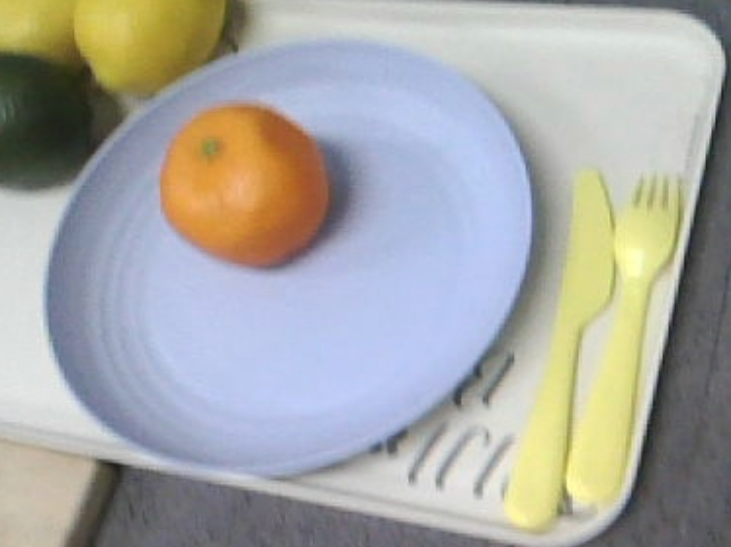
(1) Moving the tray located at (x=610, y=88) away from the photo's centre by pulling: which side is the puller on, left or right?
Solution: right
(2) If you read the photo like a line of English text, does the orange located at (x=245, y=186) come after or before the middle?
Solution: before
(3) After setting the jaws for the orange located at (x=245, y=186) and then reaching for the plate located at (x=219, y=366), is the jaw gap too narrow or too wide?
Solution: too narrow
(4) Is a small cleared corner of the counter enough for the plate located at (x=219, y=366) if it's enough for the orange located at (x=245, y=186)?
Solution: no
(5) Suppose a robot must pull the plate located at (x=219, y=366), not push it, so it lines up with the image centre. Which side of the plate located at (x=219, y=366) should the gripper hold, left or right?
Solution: right
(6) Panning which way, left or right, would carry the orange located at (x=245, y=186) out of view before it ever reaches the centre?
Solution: right
